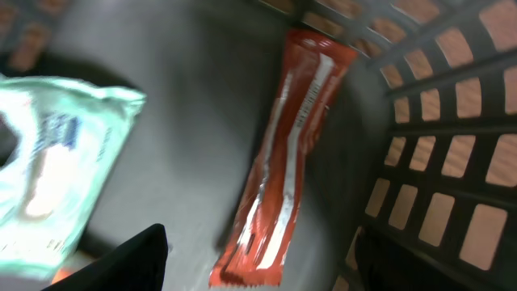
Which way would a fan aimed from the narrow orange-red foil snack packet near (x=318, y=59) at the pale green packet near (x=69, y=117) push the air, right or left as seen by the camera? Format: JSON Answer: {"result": "left"}
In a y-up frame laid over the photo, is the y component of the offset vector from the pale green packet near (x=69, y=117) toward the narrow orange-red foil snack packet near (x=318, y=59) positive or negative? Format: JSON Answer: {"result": "positive"}
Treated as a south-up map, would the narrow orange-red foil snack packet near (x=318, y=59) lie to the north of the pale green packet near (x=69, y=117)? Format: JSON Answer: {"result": "no"}
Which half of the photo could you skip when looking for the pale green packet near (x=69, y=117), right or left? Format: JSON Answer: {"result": "right"}
